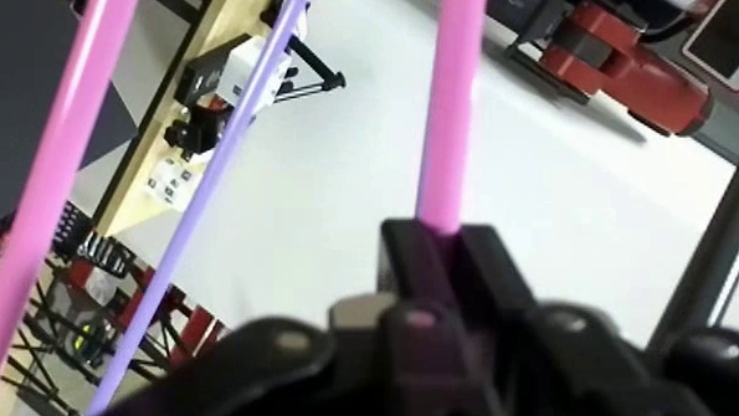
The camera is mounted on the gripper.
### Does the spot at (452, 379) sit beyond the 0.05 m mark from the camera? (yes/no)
Yes.

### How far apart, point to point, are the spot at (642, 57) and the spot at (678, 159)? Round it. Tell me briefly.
approx 0.4 m

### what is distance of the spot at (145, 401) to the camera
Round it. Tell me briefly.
0.1 m from the camera.

